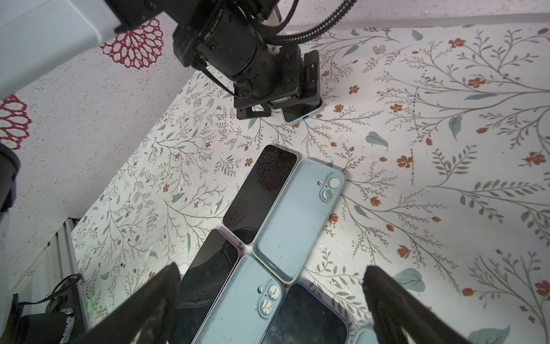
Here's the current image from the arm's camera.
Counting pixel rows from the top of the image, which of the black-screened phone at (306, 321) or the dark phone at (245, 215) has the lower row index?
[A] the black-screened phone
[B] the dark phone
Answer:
[B] the dark phone
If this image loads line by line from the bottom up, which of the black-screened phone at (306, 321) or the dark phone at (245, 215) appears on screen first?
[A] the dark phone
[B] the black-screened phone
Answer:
[B] the black-screened phone
